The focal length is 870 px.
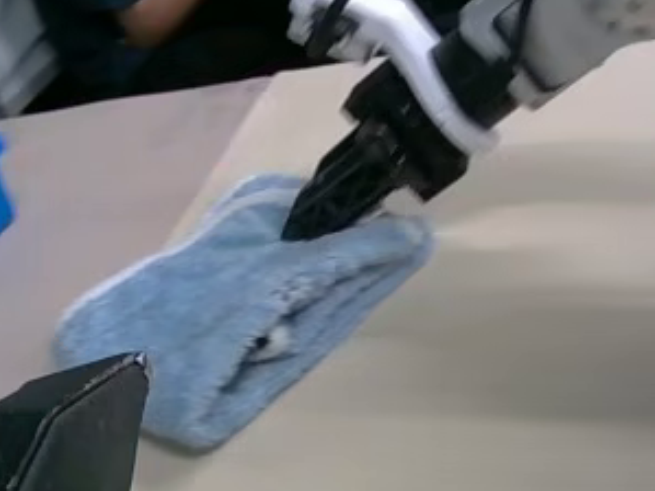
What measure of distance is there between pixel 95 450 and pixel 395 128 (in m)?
0.340

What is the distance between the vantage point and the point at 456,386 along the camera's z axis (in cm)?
34.0

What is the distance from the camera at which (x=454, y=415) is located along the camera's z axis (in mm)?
326

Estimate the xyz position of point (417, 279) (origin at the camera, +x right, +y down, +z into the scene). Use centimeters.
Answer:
(4.3, 1.7, 41.6)

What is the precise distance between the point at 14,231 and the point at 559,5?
15.80 inches

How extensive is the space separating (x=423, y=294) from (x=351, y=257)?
38mm

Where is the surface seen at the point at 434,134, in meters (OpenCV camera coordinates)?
(0.050, -0.051, 0.407)

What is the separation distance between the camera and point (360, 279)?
41.3 cm

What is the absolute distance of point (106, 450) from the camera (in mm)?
88

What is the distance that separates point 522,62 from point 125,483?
332 millimetres

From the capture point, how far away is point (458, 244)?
1.434ft

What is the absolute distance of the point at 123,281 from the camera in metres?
0.430

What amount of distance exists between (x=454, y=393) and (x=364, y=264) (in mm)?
96

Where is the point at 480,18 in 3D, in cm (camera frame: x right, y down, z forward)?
(6.8, -10.0, 39.5)

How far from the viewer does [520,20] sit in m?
0.375

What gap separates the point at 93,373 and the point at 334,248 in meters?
0.330

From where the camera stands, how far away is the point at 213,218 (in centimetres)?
47.4

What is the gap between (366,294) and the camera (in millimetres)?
412
